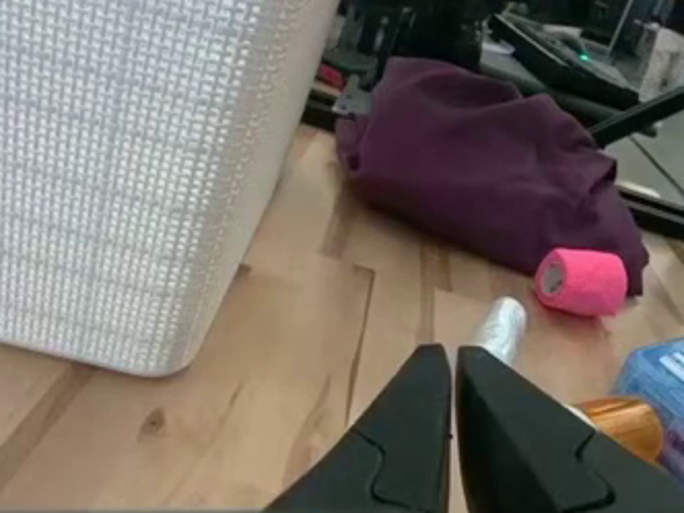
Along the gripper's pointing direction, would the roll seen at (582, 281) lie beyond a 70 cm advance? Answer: Nope.
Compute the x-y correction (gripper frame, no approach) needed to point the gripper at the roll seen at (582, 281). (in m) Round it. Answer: right 0.13; down 0.12
